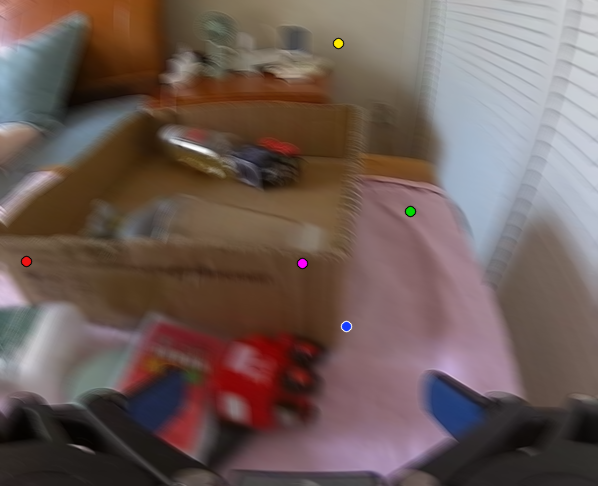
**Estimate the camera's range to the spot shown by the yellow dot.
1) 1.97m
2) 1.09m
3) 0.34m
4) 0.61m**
2) 1.09m

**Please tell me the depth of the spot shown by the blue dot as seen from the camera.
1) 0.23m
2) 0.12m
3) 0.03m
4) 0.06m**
1) 0.23m

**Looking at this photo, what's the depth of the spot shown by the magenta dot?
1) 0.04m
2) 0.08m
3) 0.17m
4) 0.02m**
3) 0.17m

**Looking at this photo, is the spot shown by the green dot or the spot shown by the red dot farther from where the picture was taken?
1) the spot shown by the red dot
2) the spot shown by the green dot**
2) the spot shown by the green dot

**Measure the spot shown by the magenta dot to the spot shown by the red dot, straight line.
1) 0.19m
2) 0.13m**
1) 0.19m

